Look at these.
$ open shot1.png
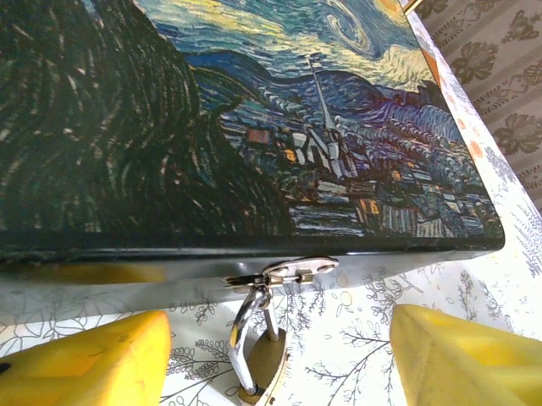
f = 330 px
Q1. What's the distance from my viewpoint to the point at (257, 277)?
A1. 8.7 cm

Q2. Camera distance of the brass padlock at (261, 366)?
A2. 12.5 cm

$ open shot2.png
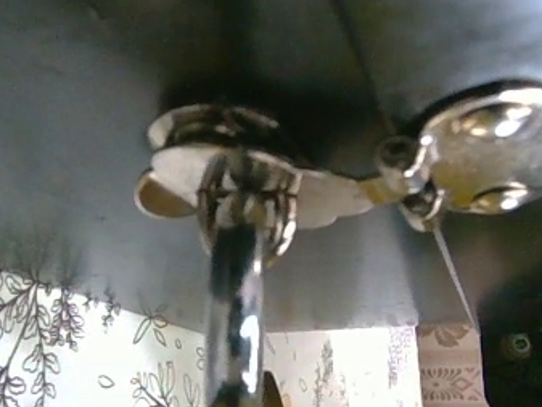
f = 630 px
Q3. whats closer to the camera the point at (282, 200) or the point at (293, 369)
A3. the point at (282, 200)

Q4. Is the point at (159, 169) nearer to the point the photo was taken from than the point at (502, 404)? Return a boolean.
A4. true

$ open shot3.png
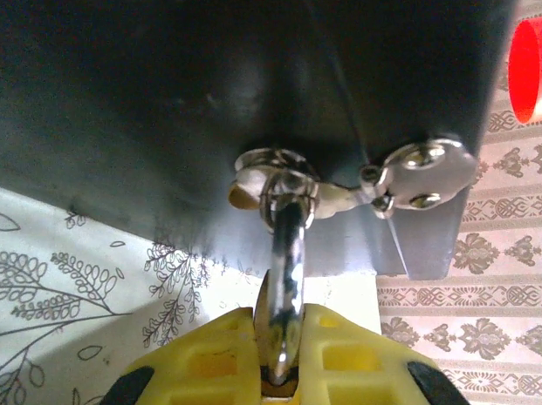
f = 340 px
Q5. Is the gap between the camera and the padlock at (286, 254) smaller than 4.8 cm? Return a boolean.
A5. false

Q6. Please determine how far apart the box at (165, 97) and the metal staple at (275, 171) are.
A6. 2.1 cm

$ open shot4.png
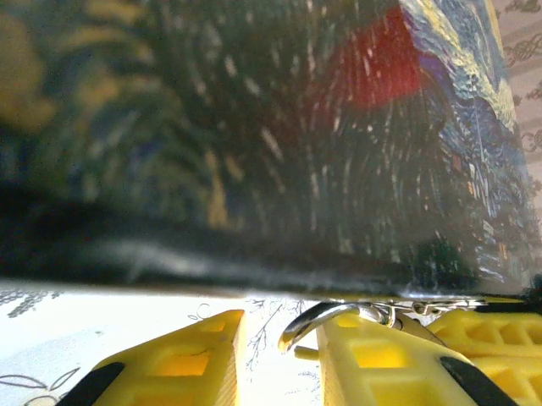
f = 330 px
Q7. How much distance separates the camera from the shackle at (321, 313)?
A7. 8.6 cm

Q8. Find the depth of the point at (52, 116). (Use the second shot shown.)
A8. 6.0 cm

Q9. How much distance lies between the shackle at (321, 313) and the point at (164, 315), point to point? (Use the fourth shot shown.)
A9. 5.4 cm

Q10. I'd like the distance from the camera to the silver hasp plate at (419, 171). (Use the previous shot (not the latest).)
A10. 5.6 cm

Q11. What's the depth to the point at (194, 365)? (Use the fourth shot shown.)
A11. 7.0 cm

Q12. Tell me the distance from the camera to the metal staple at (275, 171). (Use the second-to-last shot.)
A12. 5.8 cm

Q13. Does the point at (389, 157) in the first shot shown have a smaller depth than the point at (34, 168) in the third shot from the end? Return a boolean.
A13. false

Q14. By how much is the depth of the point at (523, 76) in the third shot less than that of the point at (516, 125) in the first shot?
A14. 23.3 cm

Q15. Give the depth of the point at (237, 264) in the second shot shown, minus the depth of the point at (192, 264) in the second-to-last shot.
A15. -5.9 cm

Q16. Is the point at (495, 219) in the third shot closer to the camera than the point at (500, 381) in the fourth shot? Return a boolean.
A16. false

